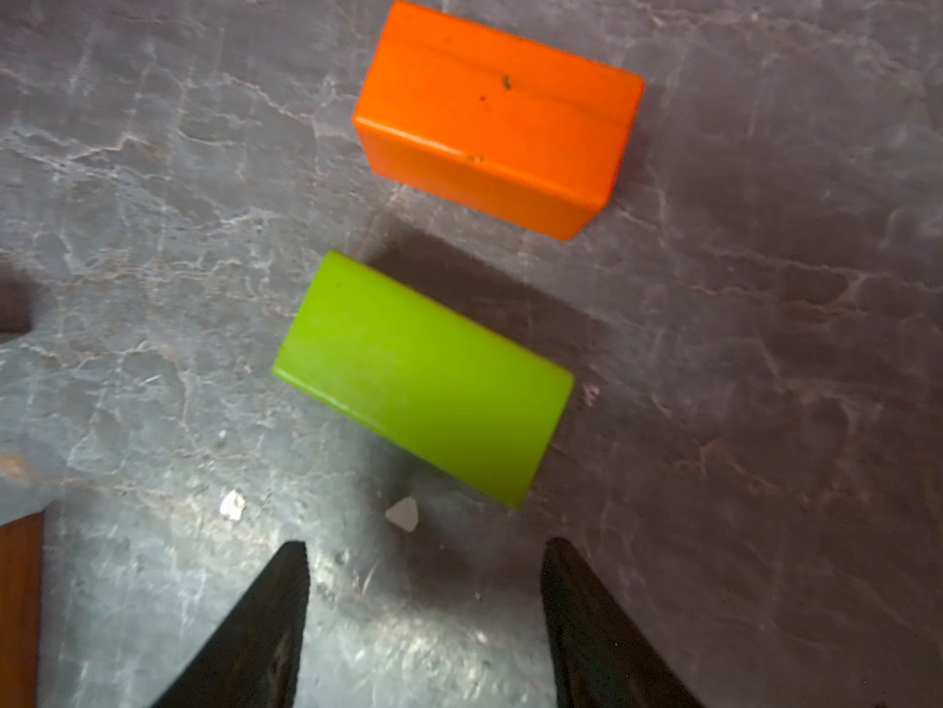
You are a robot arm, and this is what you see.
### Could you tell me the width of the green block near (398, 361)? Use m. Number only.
0.030

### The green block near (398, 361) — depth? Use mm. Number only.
99

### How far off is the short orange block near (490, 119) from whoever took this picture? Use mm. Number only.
99

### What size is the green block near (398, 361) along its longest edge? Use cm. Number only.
6.1

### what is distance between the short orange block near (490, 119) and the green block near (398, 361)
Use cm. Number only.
5.4

